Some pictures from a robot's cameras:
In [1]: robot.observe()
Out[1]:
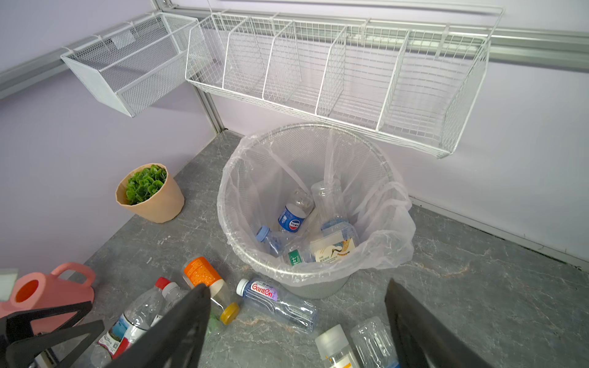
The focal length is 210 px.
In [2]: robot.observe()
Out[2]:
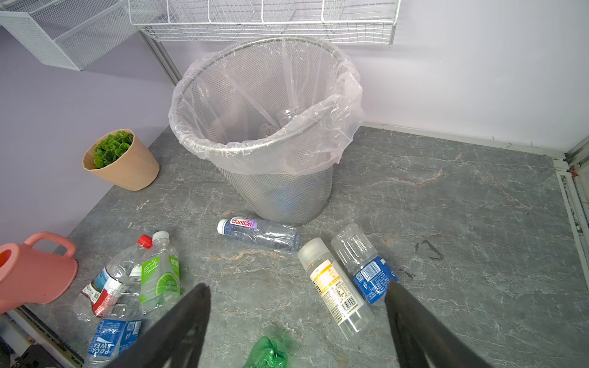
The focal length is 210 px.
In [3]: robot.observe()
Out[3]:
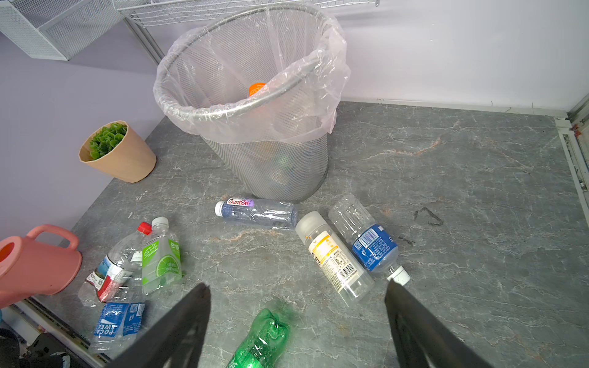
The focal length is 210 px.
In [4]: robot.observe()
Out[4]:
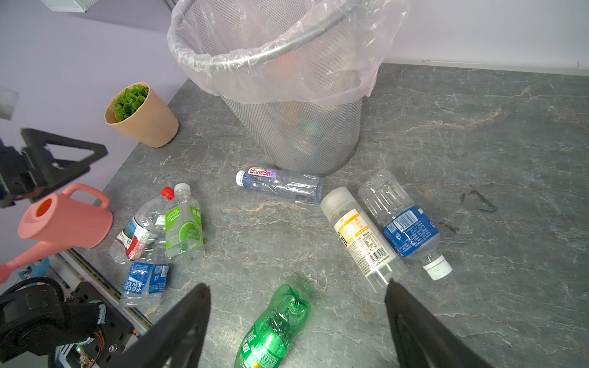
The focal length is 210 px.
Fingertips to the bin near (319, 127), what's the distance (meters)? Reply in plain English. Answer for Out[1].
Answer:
That's about 0.329 m.
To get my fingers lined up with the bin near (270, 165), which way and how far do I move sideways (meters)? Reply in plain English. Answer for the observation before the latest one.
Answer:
Something like 0.040 m to the left.
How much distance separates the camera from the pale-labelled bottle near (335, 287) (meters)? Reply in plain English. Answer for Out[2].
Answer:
Maybe 0.346 m.
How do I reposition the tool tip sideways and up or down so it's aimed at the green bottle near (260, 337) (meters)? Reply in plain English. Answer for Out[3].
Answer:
Adjust 0.053 m to the left and 0.256 m down.
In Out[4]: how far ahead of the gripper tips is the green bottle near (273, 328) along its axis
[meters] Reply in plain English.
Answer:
Roughly 0.109 m ahead of the tips.
